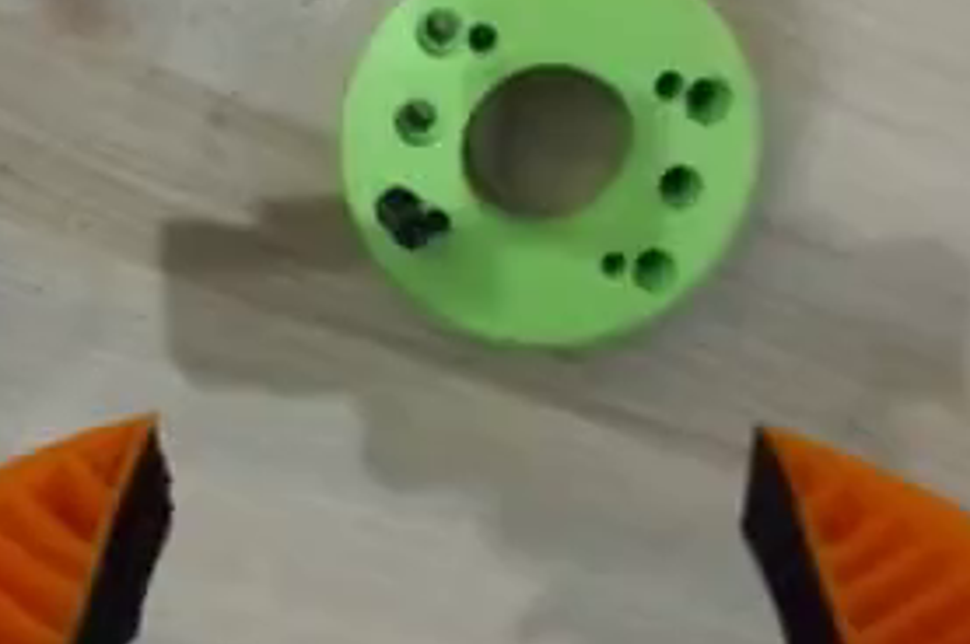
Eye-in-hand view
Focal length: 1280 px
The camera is 28.5 cm above the table.
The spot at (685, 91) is 1.9 cm above the table.
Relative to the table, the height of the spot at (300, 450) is 0.0 cm.
